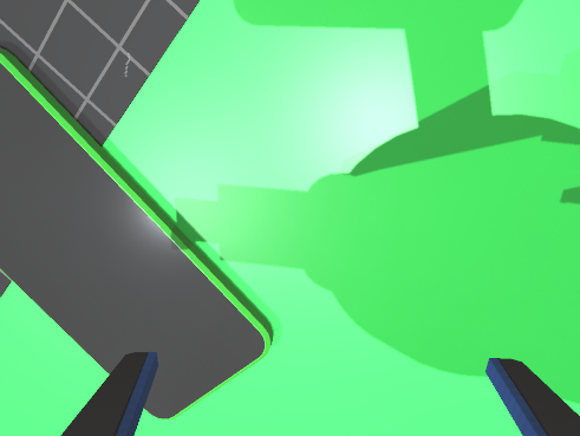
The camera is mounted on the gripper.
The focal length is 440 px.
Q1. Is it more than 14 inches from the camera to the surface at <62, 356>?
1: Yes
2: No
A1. 2

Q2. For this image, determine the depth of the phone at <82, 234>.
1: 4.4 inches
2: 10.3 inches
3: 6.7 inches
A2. 3

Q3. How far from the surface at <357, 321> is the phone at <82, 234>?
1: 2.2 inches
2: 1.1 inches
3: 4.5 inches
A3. 3

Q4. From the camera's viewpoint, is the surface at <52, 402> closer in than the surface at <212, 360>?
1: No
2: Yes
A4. 1

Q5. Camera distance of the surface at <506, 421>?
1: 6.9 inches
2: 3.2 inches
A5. 1

